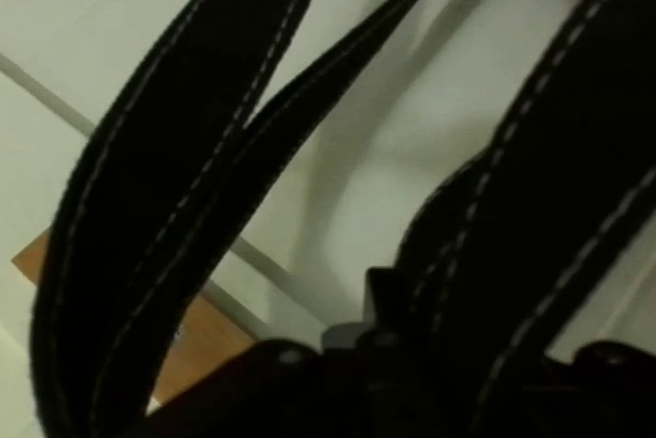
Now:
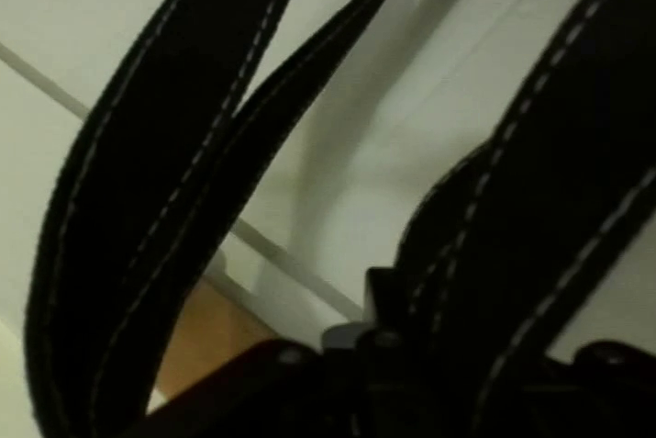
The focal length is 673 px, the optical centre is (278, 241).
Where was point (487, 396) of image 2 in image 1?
on the gripper
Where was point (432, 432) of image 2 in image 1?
on the gripper
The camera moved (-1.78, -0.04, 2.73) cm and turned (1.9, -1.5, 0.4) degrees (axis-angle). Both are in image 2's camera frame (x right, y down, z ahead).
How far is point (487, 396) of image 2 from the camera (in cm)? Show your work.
In image 1: it moves with the camera, so can't triangulate
Depth by eye ≈ 10.8 cm
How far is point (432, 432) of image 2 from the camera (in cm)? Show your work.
In image 1: it moves with the camera, so can't triangulate
Depth by eye ≈ 9.3 cm
